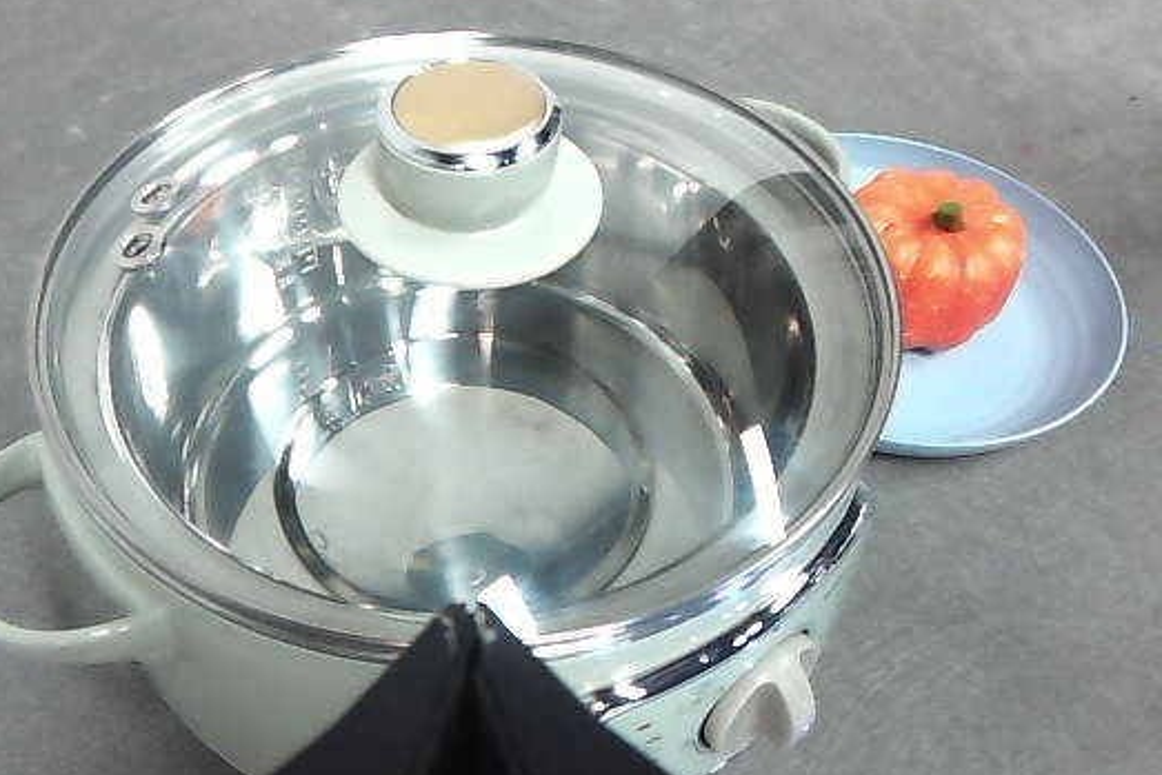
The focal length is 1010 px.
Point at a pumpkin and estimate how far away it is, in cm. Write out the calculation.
Location: (952, 236)
Edge pixels: (928, 173), (978, 327)
Apparent span = √((978 − 928)² + (327 − 173)²) = 162 px
True span ≈ 7.2 cm
Distance = focal length × true span ÷ apparent span = 1010 × 7.2 ÷ 162 = 44.9 cm
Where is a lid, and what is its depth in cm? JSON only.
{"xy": [341, 440], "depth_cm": 38.8}
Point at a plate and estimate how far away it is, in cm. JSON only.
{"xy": [1036, 365], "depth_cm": 44.9}
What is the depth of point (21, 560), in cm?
39.8
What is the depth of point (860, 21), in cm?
63.7
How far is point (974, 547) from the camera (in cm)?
39.8
